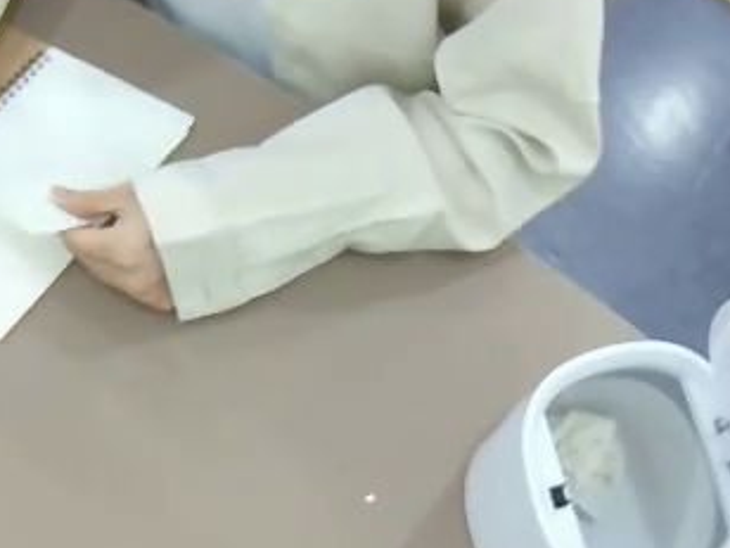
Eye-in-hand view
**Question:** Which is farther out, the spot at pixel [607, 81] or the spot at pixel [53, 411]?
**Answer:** the spot at pixel [607, 81]

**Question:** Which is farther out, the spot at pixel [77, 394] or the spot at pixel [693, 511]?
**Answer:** the spot at pixel [77, 394]

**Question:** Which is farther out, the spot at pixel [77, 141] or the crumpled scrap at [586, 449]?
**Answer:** the spot at pixel [77, 141]

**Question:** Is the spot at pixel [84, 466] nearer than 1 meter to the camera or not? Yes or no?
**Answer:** yes

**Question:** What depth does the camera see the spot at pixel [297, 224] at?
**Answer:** approximately 0.527 meters

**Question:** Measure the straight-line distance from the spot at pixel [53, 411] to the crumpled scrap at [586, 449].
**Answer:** approximately 0.343 meters

